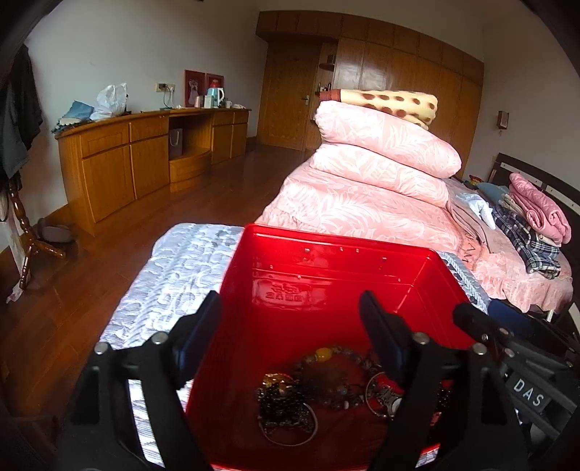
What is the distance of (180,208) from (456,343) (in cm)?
162.4

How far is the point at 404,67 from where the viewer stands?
217.5cm

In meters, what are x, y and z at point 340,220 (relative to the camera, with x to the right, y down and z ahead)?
(0.160, -0.058, 0.713)

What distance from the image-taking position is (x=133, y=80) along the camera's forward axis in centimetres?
114.3

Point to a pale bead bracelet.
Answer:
(334, 376)

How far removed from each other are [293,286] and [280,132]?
3855mm

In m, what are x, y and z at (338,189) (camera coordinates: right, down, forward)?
(0.167, -0.174, 0.768)

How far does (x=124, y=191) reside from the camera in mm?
1136

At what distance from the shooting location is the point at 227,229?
13.56 inches

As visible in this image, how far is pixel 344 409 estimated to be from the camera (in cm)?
13.8

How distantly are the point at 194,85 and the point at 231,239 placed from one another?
250.0 centimetres

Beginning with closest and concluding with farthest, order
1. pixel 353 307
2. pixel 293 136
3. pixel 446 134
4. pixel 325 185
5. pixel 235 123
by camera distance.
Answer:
pixel 353 307, pixel 325 185, pixel 235 123, pixel 446 134, pixel 293 136

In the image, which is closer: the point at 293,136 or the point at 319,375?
the point at 319,375

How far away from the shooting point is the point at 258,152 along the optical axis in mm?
3137

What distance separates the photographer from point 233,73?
2.443m

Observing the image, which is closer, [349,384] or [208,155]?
[349,384]

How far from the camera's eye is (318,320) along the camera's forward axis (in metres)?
0.226

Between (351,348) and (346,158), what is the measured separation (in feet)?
2.565

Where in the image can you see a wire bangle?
(290, 427)
